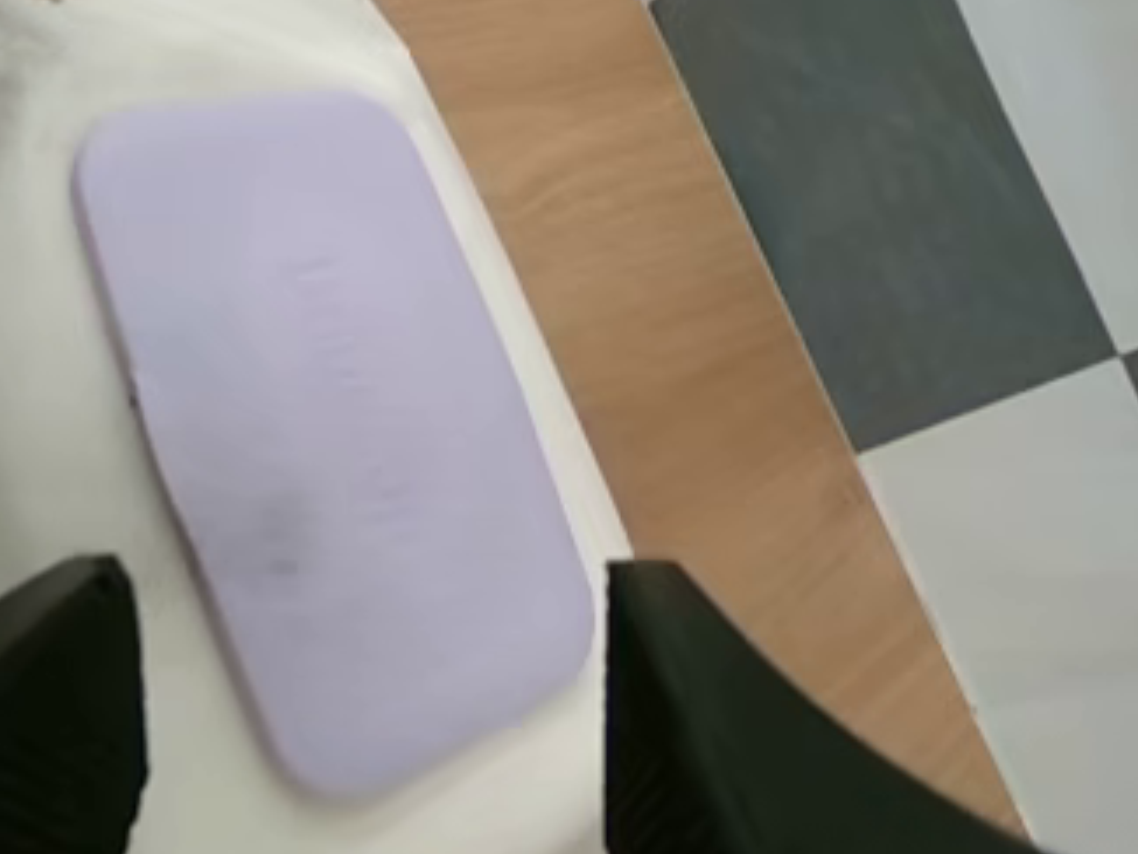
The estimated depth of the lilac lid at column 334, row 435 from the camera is 0.209 metres.
